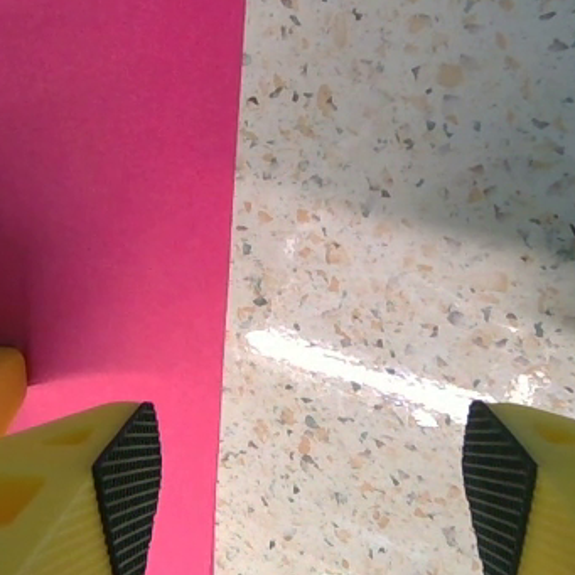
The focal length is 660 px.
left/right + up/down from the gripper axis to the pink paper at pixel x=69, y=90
5.3cm to the left / 2.8cm up.

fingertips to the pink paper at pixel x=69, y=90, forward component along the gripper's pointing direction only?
7.2cm.

